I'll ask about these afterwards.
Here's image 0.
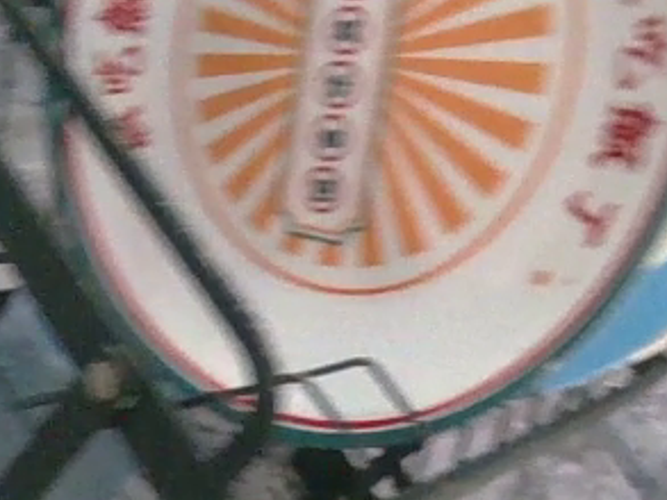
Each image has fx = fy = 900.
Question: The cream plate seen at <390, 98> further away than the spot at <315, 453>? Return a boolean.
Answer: False

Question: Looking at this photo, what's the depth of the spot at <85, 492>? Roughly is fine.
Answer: Close to 34 centimeters.

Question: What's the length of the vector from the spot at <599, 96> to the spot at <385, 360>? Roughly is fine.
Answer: About 8 centimeters, straight-line.

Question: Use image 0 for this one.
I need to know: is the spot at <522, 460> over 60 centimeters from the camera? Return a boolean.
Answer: False

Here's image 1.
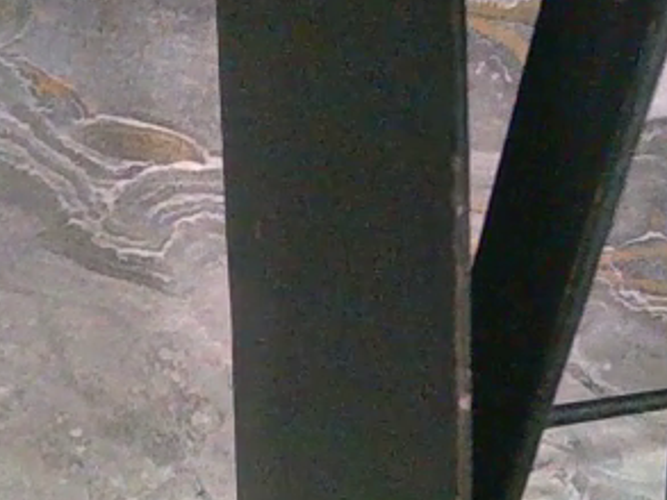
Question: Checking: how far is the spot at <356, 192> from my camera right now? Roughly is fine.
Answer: Somewhere near 7 centimeters.

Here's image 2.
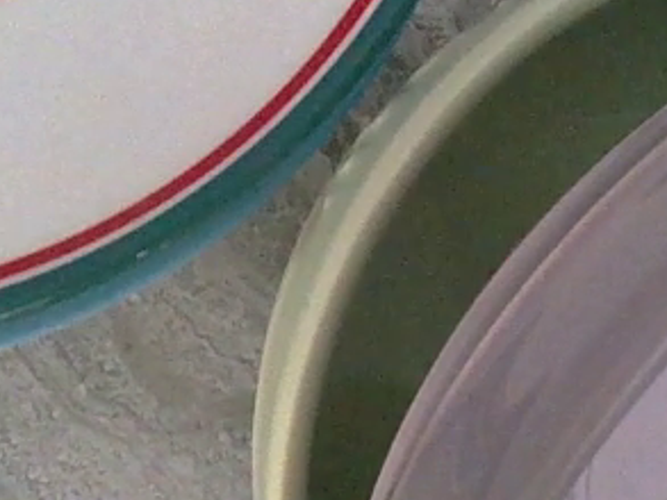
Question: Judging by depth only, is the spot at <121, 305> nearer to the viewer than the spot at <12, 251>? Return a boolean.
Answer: False

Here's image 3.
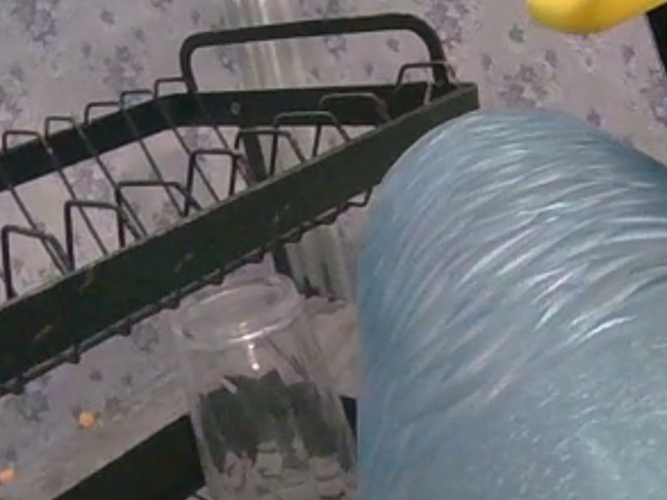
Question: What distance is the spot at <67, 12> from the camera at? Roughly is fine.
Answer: Approximately 70 centimeters.

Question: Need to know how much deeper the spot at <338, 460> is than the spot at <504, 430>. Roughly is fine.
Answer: 37 centimeters behind.

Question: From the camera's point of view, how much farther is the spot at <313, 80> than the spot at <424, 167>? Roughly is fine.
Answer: Roughly 66 centimeters.

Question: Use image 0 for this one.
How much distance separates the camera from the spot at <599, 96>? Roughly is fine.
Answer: It's roughly 20 centimeters from the lens.

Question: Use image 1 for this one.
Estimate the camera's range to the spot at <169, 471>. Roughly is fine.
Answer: The camera is 12 centimeters from the spot at <169, 471>.

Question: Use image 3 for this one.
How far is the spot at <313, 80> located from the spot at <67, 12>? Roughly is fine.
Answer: 22 centimeters or so.

